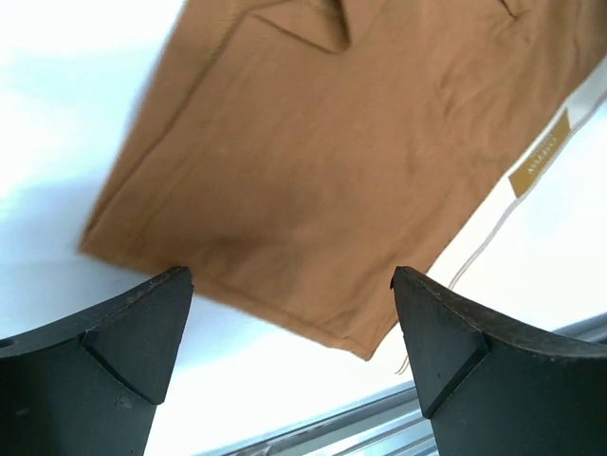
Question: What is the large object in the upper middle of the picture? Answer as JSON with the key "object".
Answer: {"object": "brown cloth"}

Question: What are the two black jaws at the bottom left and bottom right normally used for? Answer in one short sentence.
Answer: They are used to grip and hold objects.

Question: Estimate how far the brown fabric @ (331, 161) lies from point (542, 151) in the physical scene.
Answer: 0.16 m.

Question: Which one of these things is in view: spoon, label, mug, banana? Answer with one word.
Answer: Label

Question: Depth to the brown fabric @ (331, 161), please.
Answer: 0.17 m.

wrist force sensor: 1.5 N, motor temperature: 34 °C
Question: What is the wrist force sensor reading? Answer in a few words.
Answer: 1.5 N

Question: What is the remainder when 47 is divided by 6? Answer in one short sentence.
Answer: The remainder is 5.

